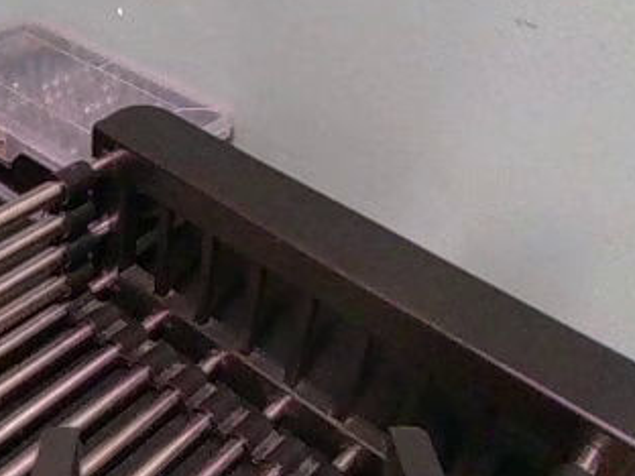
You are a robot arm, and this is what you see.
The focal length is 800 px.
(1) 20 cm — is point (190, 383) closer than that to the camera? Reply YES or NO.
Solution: NO.
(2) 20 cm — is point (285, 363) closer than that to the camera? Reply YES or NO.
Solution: NO.
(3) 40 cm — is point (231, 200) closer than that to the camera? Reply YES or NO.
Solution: YES.
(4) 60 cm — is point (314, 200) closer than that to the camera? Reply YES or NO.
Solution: YES.
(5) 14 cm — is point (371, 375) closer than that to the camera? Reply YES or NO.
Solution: NO.
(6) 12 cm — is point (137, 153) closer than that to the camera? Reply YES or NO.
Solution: NO.
